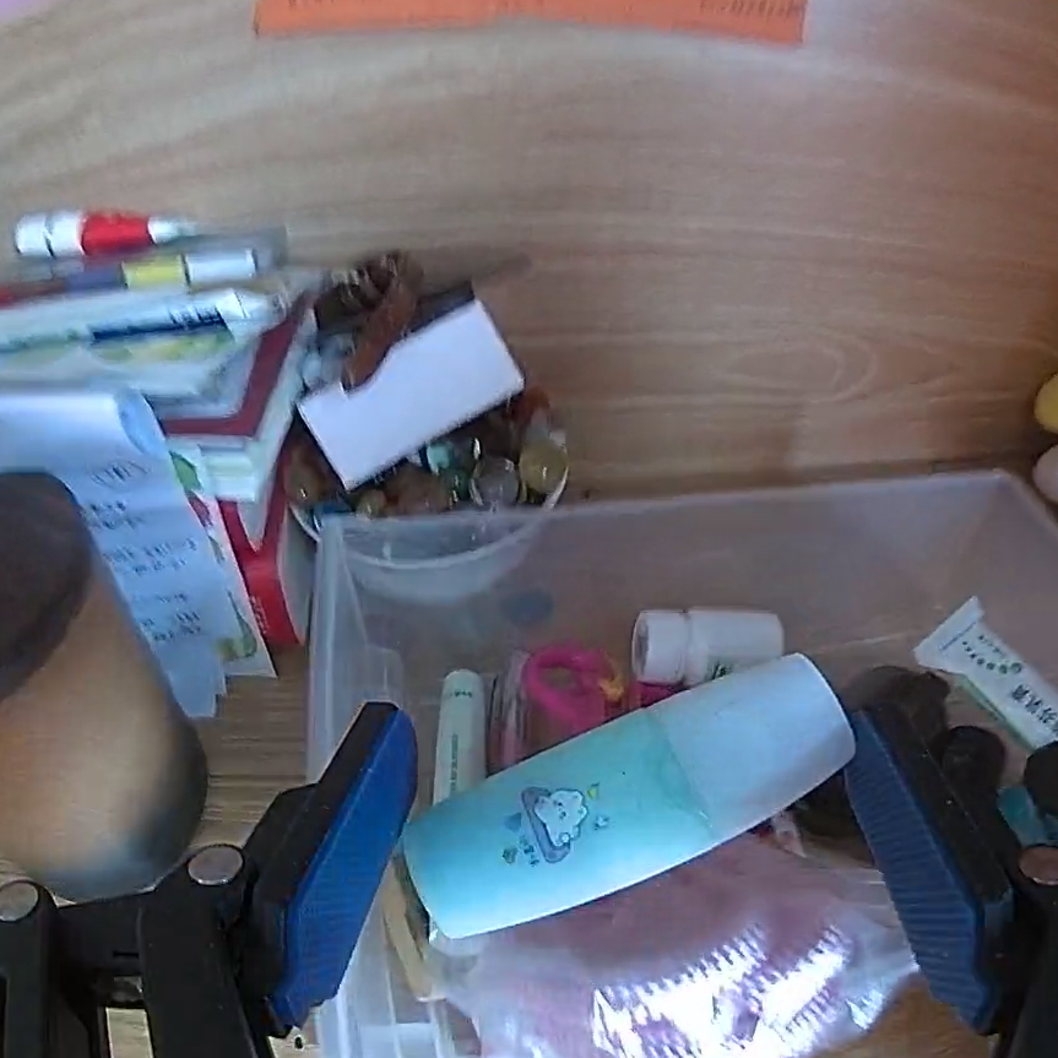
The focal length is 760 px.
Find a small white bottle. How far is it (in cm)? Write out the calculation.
Location: (709, 638)
Edges: (631, 647), (785, 647)
Span in pixels = 785 − 631 = 154 px
Actual span ≈ 5.4 cm
Depth = focal length × actual span / span in pixels = 760 × 5.4 / 154 = 26.6 cm
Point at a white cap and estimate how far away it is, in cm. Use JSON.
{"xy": [775, 739], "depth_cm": 10.9}
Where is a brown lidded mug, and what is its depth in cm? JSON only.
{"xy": [10, 687], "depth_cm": 12.2}
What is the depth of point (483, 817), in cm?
10.3
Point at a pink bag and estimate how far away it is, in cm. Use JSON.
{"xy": [709, 993], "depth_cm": 10.6}
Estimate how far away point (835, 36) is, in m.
0.251
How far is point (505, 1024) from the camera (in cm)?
9.8
